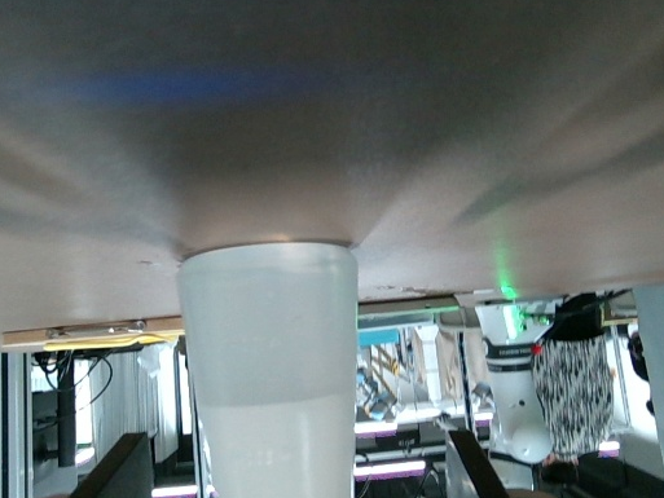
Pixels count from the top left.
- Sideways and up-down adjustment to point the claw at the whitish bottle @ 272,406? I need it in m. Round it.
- Left: 0.01 metres; up: 0.01 metres.
